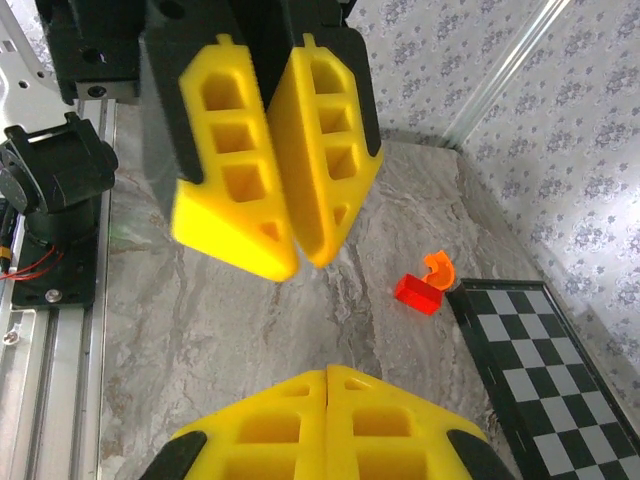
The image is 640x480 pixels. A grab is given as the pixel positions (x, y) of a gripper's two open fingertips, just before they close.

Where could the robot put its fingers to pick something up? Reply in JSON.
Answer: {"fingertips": [[387, 284], [440, 314]]}

